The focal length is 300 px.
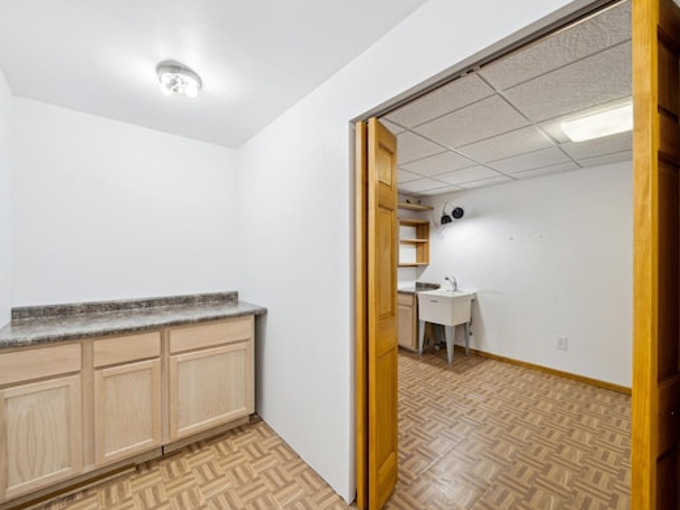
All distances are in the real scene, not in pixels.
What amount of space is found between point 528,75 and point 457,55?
722mm

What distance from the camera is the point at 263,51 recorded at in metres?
1.55

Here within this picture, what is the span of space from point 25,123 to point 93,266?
40.2 inches

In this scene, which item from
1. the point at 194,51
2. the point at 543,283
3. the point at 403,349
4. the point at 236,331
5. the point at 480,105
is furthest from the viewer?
the point at 403,349

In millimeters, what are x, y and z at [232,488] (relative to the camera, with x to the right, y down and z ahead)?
(-635, 1368, 1696)

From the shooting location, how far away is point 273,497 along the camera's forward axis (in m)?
1.63

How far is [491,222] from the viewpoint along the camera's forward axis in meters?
4.02

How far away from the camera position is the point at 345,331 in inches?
65.2

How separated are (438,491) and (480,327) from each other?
8.99 feet

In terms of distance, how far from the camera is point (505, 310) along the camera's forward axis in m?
3.90

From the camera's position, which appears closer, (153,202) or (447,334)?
(153,202)

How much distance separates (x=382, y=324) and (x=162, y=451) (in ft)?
5.78

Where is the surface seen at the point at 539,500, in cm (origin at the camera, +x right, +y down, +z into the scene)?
(111, 137, 169)

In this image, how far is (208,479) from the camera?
1764 mm

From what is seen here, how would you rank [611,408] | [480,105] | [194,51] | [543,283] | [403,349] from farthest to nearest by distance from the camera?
[403,349], [543,283], [611,408], [480,105], [194,51]

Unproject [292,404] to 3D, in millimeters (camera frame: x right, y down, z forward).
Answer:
(-343, 1061, 2076)

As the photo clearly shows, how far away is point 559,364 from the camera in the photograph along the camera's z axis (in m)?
3.45

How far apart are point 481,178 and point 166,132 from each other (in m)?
3.40

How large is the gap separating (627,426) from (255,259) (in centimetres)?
328

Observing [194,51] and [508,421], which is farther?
[508,421]

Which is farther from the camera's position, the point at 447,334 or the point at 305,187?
the point at 447,334

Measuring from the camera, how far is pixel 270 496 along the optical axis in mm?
1643

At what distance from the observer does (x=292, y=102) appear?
205 centimetres
